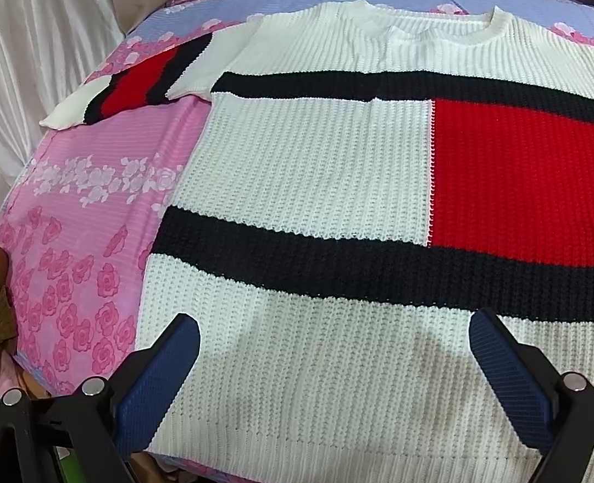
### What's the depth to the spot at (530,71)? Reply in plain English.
Looks like 28.0cm.

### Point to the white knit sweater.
(322,165)

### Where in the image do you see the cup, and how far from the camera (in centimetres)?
I can't spot any cup.

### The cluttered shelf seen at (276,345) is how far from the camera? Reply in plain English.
This photo doesn't show any cluttered shelf.

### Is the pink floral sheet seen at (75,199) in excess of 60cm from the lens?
No.

